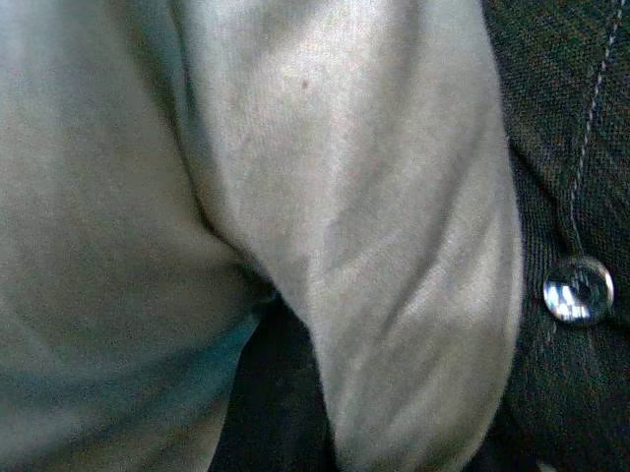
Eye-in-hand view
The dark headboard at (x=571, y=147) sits 68mm from the camera.
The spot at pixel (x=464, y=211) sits 61mm from the camera.
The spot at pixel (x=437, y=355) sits 59mm from the camera.
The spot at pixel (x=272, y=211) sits 59mm from the camera.
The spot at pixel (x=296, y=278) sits 60mm from the camera.
